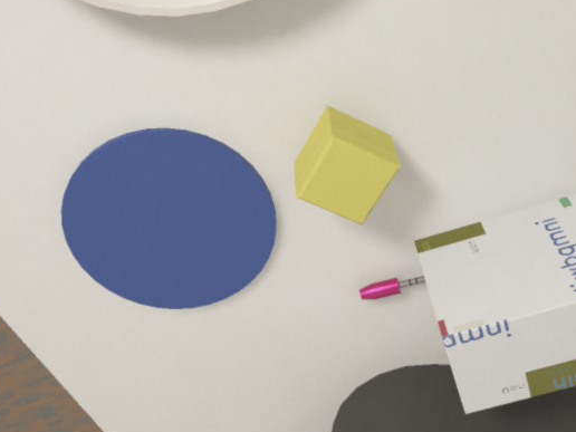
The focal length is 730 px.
Input: If you measured from the camera, would the coaster located at (x=169, y=218) or the cube located at (x=345, y=165) be closer?
Output: Looks like the cube.
Input: What's the camera's distance to the surface at (x=65, y=122)?
Output: Estimated at 33.1 centimeters.
Input: The plug located at (x=387, y=287) is less than 90 centimeters from camera, true? (Y/N)
Output: Y
Input: The box located at (x=534, y=303) from the cube located at (x=345, y=165), distance?
Output: That's roughly 9.9 centimeters.
Input: Could you estimate how far the box located at (x=534, y=303) is from the camera?
Output: Roughly 30.7 centimeters.
Input: So how far away from us is the surface at (x=573, y=6) in this picture?
Output: Estimated at 30.5 centimeters.
Input: the depth at the surface at (x=63, y=165)?
Output: It's about 34.3 centimeters away.
